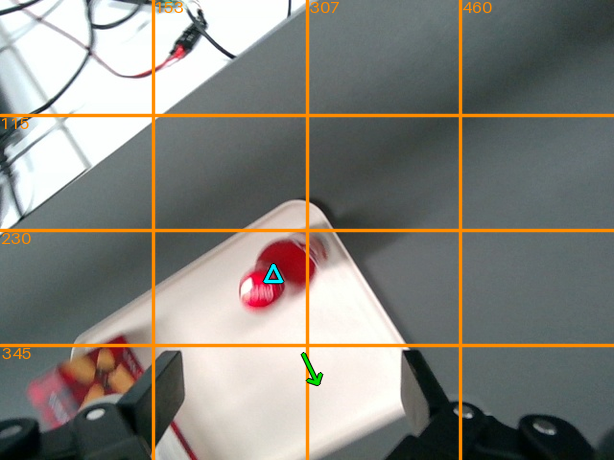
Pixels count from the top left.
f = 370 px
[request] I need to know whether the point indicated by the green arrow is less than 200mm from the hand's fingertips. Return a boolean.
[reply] false
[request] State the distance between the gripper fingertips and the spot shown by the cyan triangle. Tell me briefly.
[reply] 131mm away.
